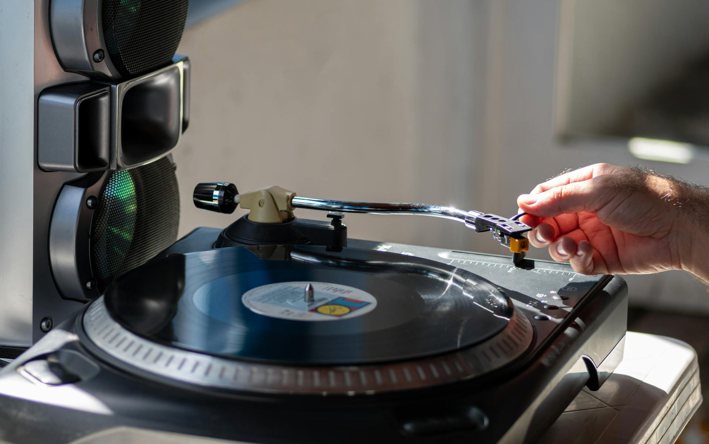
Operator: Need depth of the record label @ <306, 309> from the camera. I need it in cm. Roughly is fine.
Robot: Approximately 81cm.
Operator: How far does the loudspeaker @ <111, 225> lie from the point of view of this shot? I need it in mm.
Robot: Somewhere near 971mm.
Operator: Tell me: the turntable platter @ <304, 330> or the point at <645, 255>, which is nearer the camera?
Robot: It's the turntable platter @ <304, 330>.
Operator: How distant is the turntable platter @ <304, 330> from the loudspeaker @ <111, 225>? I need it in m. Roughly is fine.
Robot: Roughly 0.28m in a straight line.
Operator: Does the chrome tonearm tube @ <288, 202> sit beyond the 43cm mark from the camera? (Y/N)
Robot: Y
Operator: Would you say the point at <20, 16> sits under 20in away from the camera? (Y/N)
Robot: N
